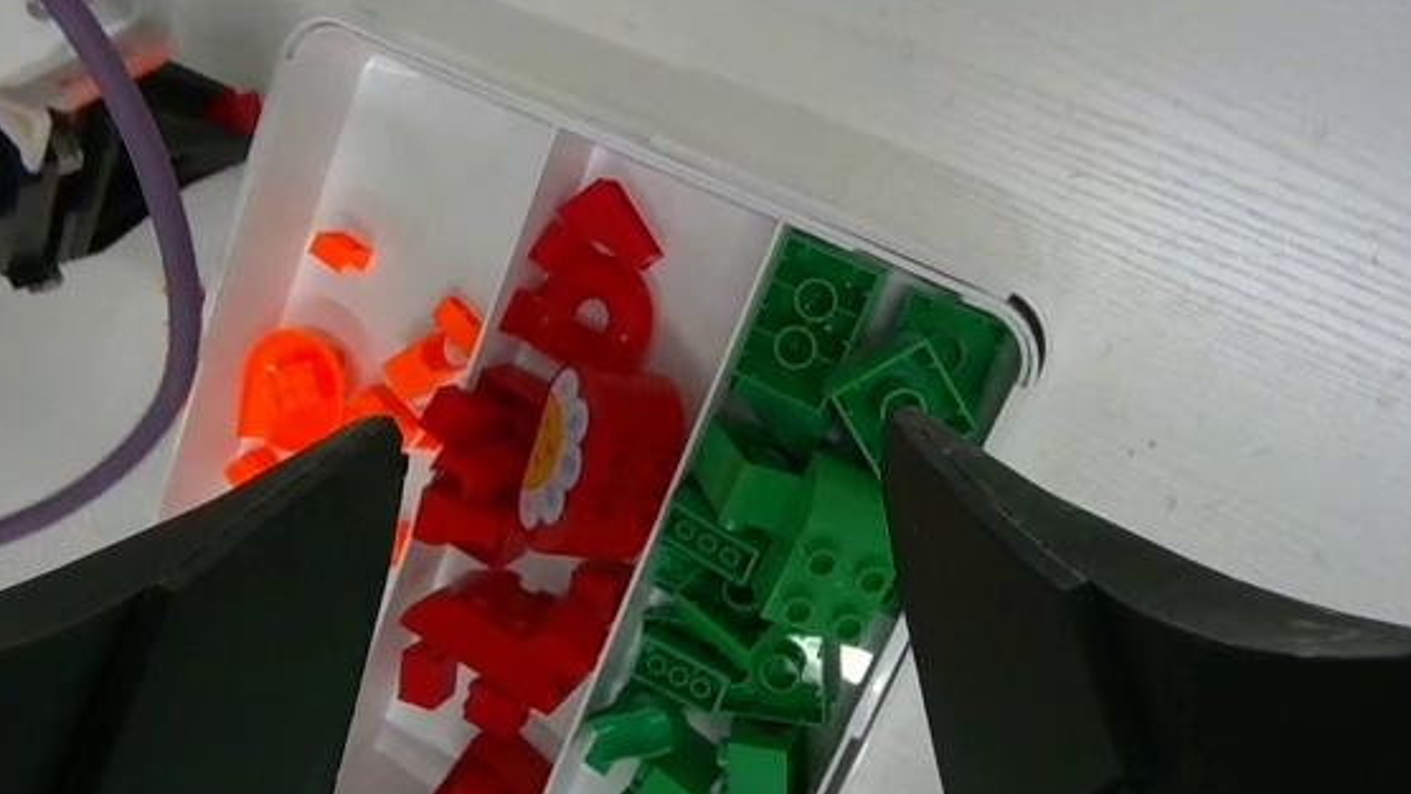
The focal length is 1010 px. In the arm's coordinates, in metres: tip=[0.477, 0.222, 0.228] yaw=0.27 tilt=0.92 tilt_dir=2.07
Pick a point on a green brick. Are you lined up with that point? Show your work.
Green brick: pixel (899, 374)
Where the gripper would land if it went straight down: (818, 371)
Gap right in the picture: about 0.025 m
Gap up in the picture: about 0.000 m
Picture right, in the arm's axes = (cos(yaw), sin(yaw)) = (cos(0.27), sin(0.27)) = (0.964, 0.267)
Picture up, in the arm's axes = (-sin(yaw), cos(yaw)) = (-0.267, 0.964)
Move = gap right * picture right + gap up * picture up = 0.025 * (0.964, 0.267) + 0.000 * (-0.267, 0.964) = (0.024, 0.007) m
New position = tip + move = (0.477, 0.222) + (0.024, 0.007) = (0.501, 0.229) m
Distance to move = sqrt(0.024^2 + 0.007^2) = 0.025 m
Lined up (within 0.02 m)? 0.025 >= 0.02, so no
